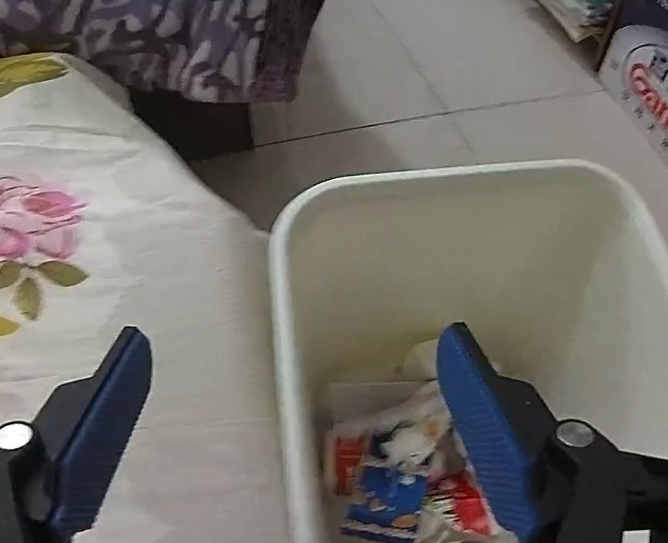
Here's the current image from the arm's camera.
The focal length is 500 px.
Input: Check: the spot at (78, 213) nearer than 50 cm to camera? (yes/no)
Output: yes
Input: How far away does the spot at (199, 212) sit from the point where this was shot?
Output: 26.0 cm
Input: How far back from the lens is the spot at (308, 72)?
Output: 72.0 cm
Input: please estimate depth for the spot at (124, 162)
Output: 29.7 cm
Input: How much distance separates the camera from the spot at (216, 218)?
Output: 25.9 cm
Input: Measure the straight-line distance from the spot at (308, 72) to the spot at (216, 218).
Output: 53.6 cm
